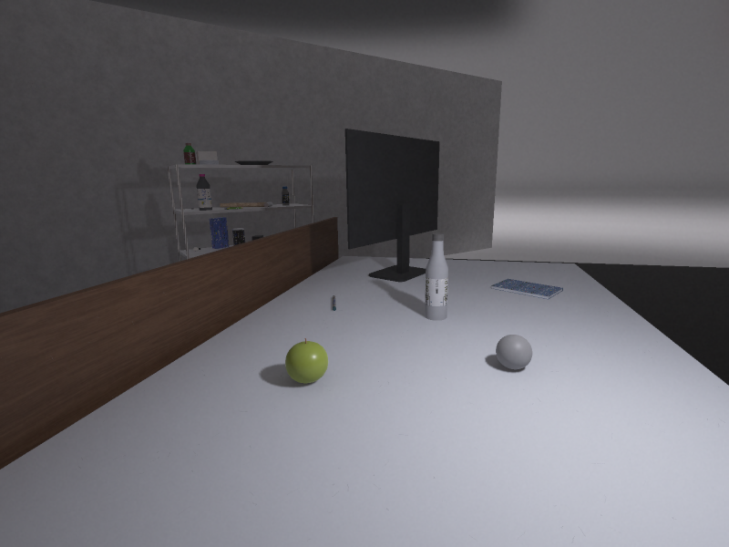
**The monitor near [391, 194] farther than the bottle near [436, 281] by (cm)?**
42.6

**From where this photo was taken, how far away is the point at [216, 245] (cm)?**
228.7

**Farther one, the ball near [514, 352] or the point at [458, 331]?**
point at [458, 331]

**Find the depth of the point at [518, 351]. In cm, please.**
74.1

